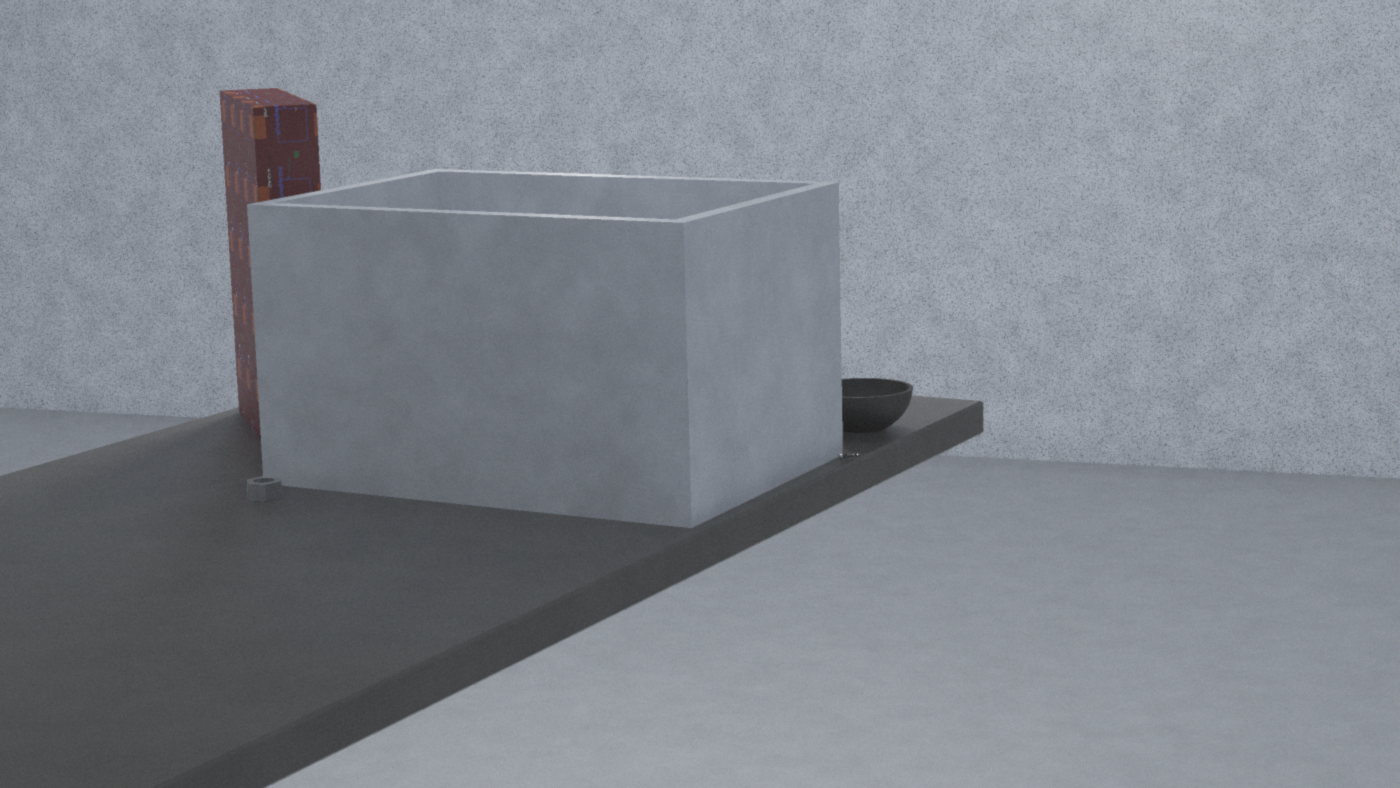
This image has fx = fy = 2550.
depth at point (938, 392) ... 5.27 meters
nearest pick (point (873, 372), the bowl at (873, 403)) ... the bowl at (873, 403)
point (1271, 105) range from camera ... 4.93 meters
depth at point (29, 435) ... 5.72 meters
